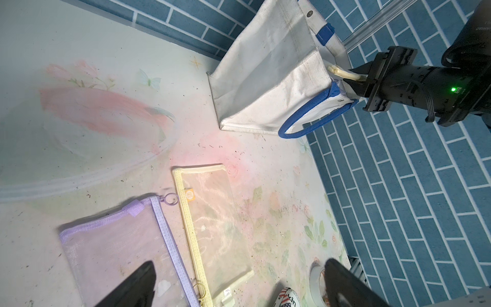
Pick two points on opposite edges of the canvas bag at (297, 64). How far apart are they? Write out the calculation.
True size ≈ 37.5 cm
Endpoints: (210, 84), (347, 54)
Apparent size = √((347 - 210)² + (84 - 54)²) = 140 px
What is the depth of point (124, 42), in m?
0.331
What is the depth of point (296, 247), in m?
0.474
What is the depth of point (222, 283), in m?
0.314
